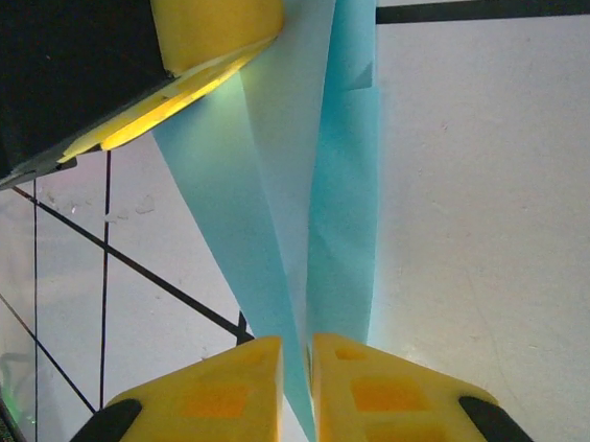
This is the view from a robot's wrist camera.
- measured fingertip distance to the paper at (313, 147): 2 inches
